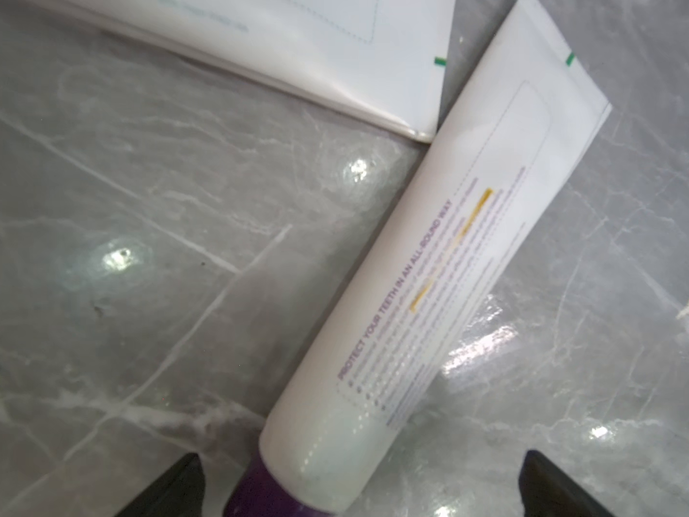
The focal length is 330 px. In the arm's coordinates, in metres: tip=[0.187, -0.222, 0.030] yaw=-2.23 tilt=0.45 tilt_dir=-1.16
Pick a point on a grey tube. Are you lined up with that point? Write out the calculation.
Grey tube: pixel (311, 45)
Where the gripper would land: (365, 469)
Offset right in the image: about -0.014 m
Offset up in the image: about 0.108 m
Image right, in the arm's axes = (cos(yaw), sin(yaw)) = (cos(-2.23), sin(-2.23)) = (-0.612, -0.790)
Image up, in the arm's axes = (-sin(yaw), cos(yaw)) = (0.790, -0.612)
Move = offset right * image right + offset up * image up = -0.014 * (-0.612, -0.790) + 0.108 * (0.790, -0.612) = (0.094, -0.055) m
New position = tip + move = (0.187, -0.222) + (0.094, -0.055) = (0.281, -0.277) m
Distance to move = sqrt(0.094^2 + (-0.055)^2) = 0.109 m
Lined up (within 0.02 m)? 0.109 >= 0.02, so no
